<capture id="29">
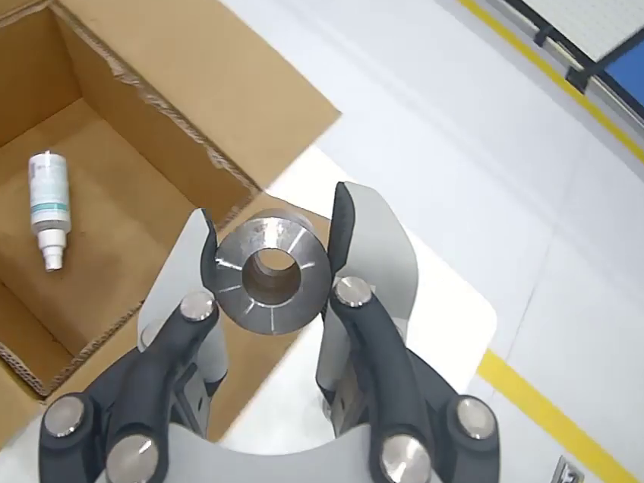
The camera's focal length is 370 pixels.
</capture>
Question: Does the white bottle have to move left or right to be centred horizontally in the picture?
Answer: right

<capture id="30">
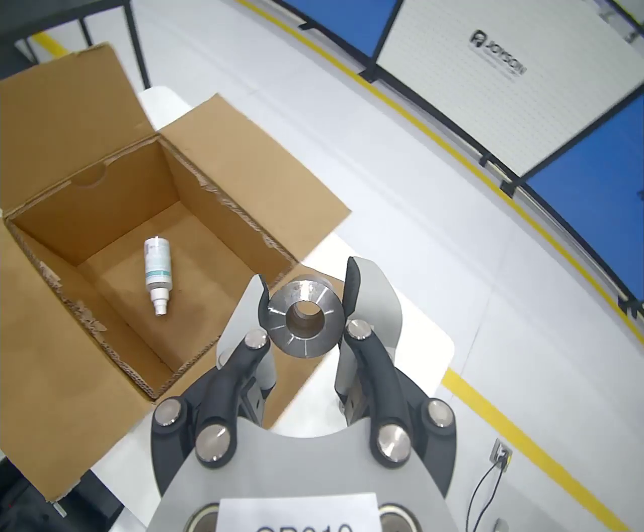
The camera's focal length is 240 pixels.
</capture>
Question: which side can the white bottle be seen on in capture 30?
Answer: left

